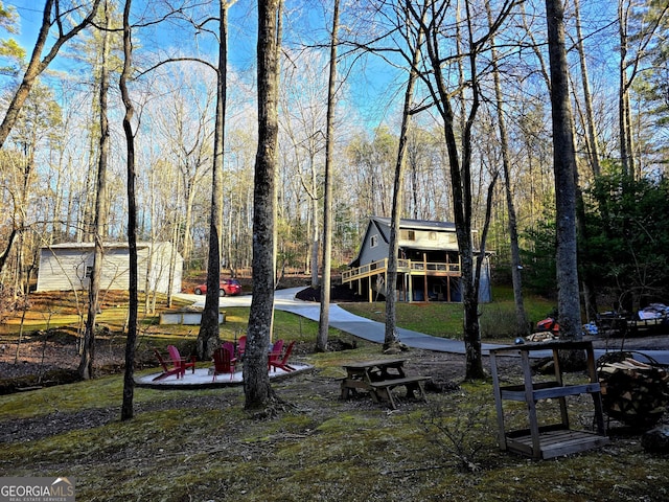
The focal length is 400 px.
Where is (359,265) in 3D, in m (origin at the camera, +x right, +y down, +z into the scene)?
(2.17, 1.25, 35.41)

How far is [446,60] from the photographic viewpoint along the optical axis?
6.27m

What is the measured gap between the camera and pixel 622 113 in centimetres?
1650

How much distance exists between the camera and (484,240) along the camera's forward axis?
799 centimetres

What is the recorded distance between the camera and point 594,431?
136 inches

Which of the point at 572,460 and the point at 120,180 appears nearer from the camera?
the point at 572,460

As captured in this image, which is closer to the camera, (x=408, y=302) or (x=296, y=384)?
(x=296, y=384)

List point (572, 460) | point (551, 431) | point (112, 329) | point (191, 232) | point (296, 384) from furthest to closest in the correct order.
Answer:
point (191, 232) → point (112, 329) → point (296, 384) → point (551, 431) → point (572, 460)

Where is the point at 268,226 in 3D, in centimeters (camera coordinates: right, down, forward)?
(-95, -35, 575)

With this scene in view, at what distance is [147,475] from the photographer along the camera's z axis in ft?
10.9

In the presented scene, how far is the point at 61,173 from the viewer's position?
88.7 feet

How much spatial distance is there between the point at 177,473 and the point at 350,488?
155 centimetres

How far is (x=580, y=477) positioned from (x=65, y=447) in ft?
17.2

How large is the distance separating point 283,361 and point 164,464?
5.51m

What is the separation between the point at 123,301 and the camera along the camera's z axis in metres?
22.2

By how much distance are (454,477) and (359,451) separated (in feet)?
3.20

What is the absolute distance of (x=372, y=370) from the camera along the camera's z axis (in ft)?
24.3

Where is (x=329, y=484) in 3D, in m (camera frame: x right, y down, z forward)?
(-0.03, 1.64, 2.81)

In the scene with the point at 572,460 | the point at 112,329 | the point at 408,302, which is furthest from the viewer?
the point at 408,302

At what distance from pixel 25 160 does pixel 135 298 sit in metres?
16.9

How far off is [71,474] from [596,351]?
378 inches

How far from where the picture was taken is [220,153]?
11594mm

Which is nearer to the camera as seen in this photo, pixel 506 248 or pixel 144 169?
pixel 144 169
